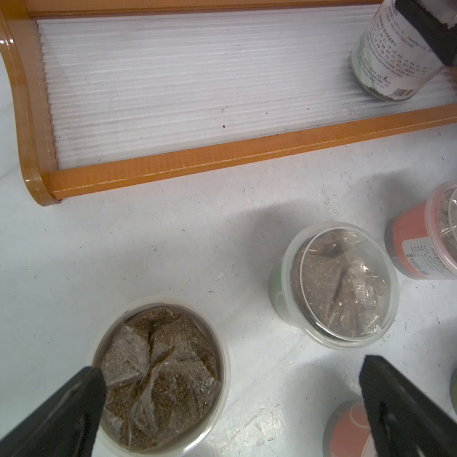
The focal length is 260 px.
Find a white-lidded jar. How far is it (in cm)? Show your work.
Pixel: (396, 62)
Edge pixels: (367, 28), (415, 93)
Apparent size = √((415 − 367)² + (93 − 28)²) = 81 px
Real size ≈ 7.3 cm
Depth = focal length × real size / apparent size = 260 × 7.3 / 81 = 23.4 cm
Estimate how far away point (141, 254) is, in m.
0.206
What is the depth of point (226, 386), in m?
0.144
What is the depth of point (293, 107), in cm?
26.6
